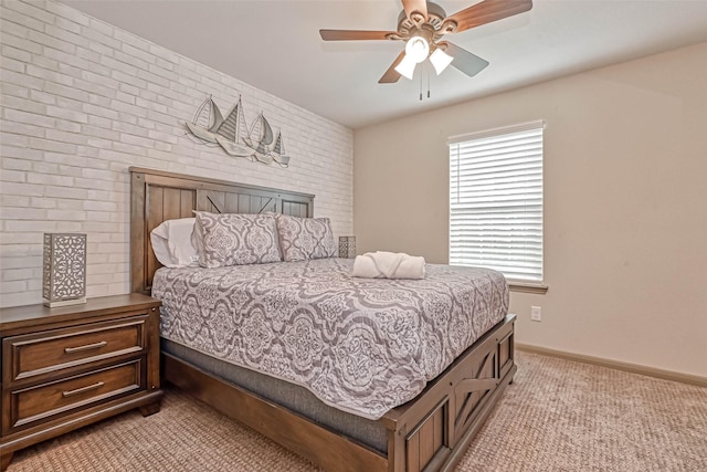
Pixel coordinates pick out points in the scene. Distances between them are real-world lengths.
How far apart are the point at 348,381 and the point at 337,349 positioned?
4.7 inches

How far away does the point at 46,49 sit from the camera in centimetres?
208

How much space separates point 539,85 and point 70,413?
426 centimetres

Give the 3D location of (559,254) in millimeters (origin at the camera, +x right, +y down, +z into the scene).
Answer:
(1897, 173, 3074)

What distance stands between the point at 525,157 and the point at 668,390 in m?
2.15

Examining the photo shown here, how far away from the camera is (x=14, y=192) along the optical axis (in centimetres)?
197

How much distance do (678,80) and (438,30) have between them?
2.10 m

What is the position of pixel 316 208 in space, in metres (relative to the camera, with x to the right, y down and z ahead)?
(-0.46, -0.34, 4.11)

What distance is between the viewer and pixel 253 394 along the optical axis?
1658 millimetres

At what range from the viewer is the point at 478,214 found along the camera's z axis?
3.55 meters

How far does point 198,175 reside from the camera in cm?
289

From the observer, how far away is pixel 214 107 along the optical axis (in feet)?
9.78

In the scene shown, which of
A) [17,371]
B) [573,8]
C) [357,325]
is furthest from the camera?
[573,8]

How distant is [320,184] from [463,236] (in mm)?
1804

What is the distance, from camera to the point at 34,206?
2.04 m

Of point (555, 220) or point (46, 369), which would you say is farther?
point (555, 220)

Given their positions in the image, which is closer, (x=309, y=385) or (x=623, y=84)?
(x=309, y=385)

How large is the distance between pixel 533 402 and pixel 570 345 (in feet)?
3.72

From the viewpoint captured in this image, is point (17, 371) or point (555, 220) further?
point (555, 220)

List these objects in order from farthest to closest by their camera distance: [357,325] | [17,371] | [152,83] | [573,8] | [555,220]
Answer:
[555,220], [152,83], [573,8], [17,371], [357,325]

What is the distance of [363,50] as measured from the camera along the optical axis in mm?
2650

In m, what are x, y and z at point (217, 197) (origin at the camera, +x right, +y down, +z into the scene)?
(-1.22, -0.35, 2.99)

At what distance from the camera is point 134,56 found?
8.10 ft
